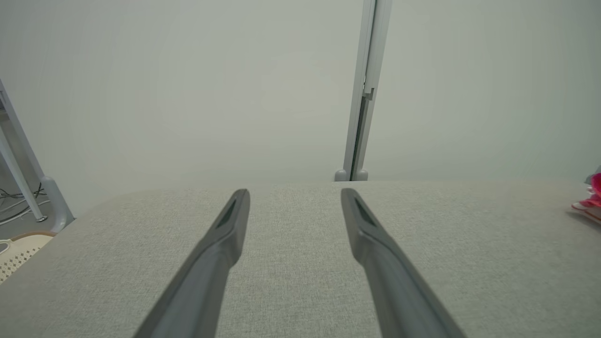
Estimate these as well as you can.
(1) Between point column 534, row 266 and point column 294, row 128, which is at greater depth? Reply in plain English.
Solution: My answer is point column 294, row 128.
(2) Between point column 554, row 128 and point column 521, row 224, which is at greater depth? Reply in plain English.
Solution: My answer is point column 554, row 128.
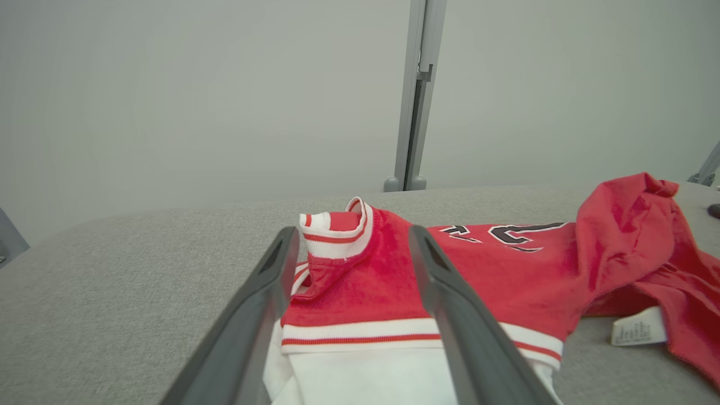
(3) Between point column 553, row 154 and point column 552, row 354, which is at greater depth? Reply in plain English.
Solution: My answer is point column 553, row 154.
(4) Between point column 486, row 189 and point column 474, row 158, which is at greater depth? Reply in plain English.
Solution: My answer is point column 474, row 158.
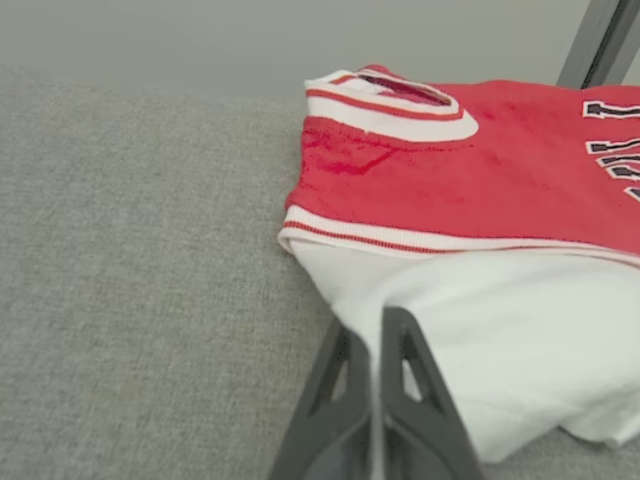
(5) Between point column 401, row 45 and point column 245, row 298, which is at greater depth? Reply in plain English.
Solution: My answer is point column 401, row 45.
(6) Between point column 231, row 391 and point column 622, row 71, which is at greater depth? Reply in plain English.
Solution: My answer is point column 622, row 71.
